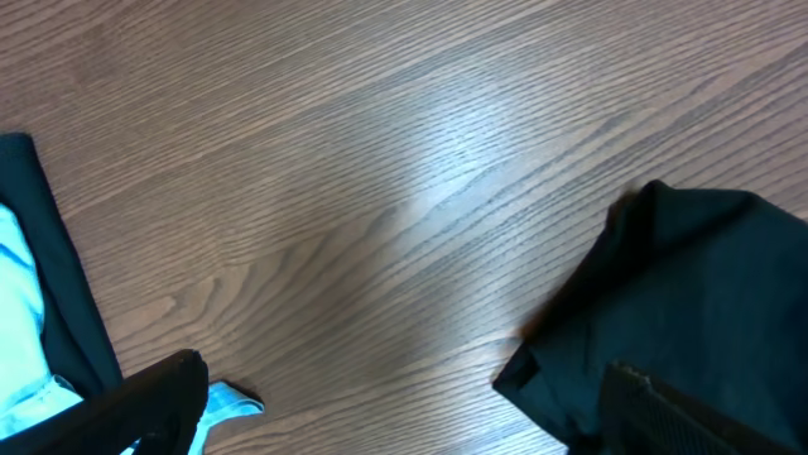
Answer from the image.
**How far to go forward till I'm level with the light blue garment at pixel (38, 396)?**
0.140 meters

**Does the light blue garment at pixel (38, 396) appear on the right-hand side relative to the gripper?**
no

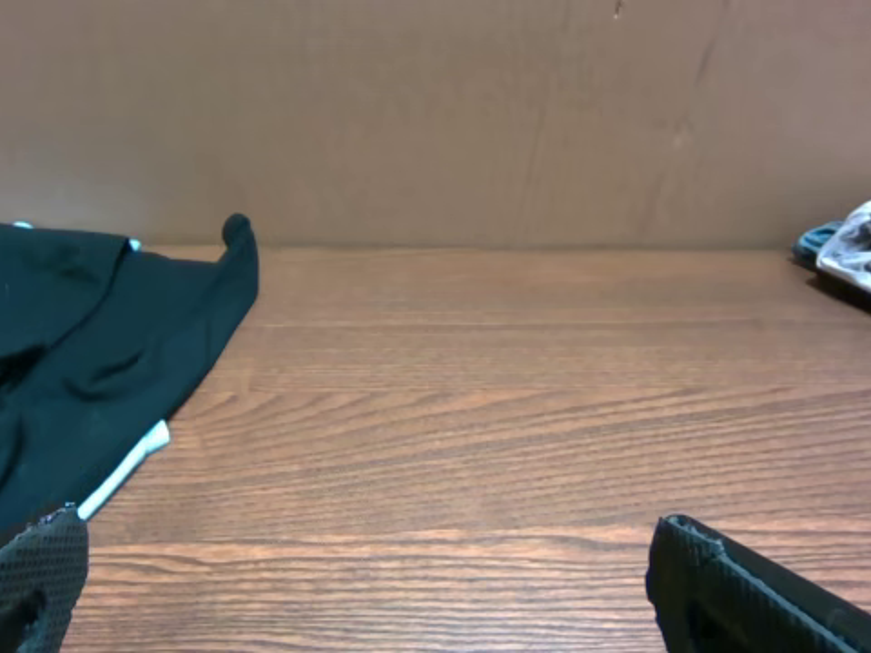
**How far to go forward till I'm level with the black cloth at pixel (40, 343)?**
0.279 meters

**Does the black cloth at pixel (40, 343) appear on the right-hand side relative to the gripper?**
no

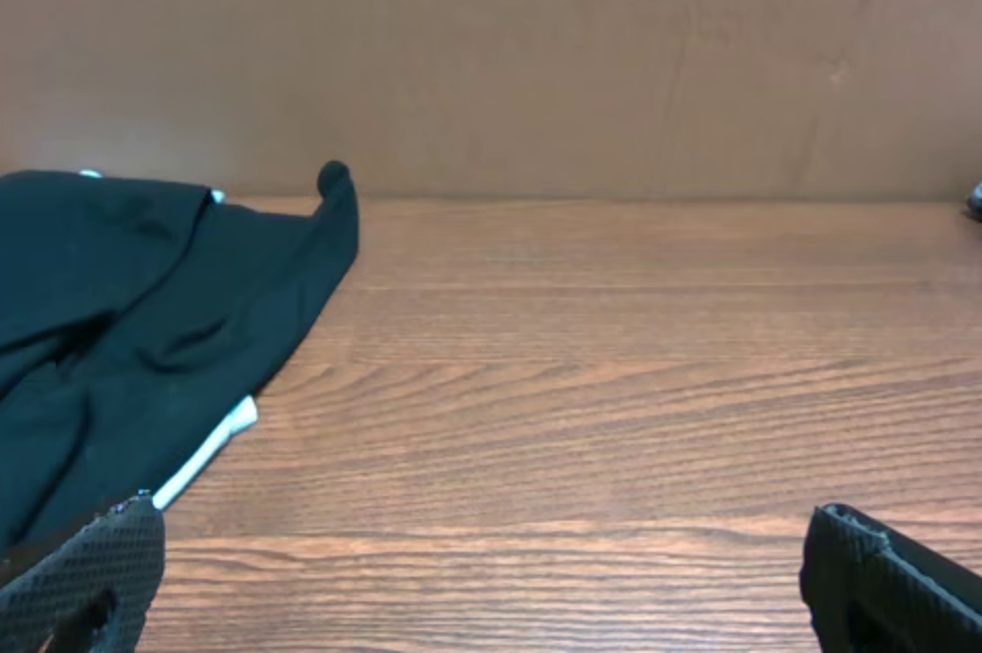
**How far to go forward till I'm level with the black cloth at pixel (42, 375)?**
0.203 meters

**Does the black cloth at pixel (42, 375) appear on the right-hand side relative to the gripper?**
no

